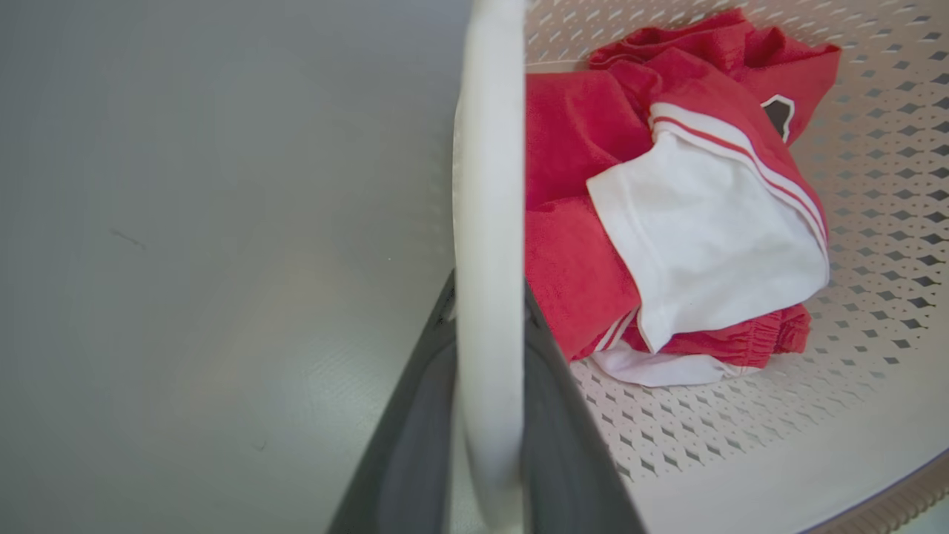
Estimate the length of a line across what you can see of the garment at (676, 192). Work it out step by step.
True size: about 16.0 cm
Edges: (670, 352), (684, 29)
Size in the image = sqrt((684 - 670)^2 + (352 - 29)^2) = 323 px
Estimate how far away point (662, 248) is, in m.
0.151
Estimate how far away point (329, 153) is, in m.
0.206
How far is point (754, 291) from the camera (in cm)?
17.4
